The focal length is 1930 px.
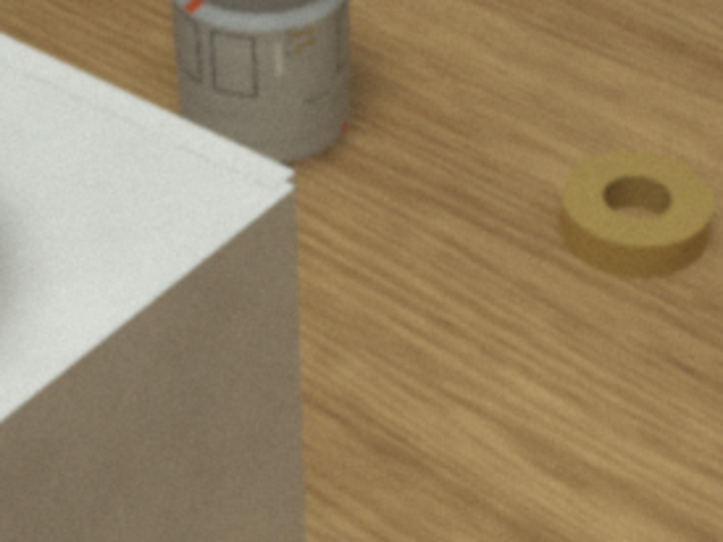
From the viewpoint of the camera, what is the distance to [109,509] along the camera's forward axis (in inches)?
19.67

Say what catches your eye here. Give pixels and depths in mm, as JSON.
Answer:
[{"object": "jar", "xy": [264, 30], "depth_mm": 865}]

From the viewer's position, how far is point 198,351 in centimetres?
50.4

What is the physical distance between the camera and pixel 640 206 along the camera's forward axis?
2.946 feet

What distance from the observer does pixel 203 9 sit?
87.2 centimetres

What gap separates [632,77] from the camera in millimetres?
980

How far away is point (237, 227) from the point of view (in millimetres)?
498

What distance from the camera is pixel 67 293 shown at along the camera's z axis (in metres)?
0.479
